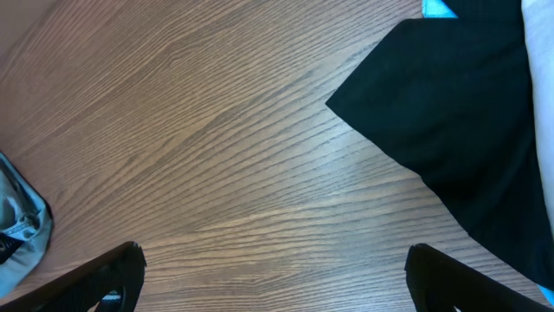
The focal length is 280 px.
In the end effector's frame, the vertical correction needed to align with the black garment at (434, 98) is 2.0 cm up.
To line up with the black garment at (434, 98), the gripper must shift right.
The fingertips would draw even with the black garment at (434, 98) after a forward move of 14.8 cm.
